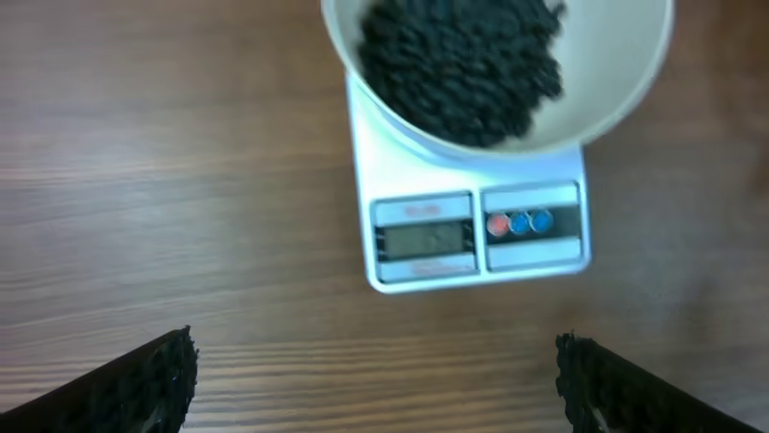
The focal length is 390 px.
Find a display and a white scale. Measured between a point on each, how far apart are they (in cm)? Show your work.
Display: pixel (428, 239), depth ≈ 25.9 cm
White scale: pixel (474, 223), depth ≈ 26.0 cm
Gap in the image plane ≈ 3.2 cm
Depth gap = 26.0 − 25.9 = 0.1 cm
Distance = √(gap in the image plane² + depth gap²) = √(3.2² + 0.1²) = 3.2 cm
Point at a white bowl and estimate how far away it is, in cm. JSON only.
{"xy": [609, 47], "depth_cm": 21.6}
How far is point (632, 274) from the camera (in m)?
0.282
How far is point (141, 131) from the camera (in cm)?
27.5
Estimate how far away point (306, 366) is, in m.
0.268
